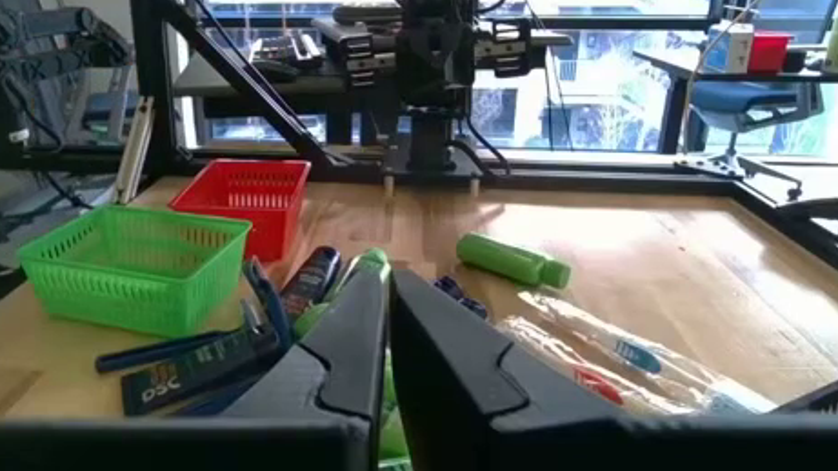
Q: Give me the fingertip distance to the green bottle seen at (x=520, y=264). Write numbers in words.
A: forty-two centimetres
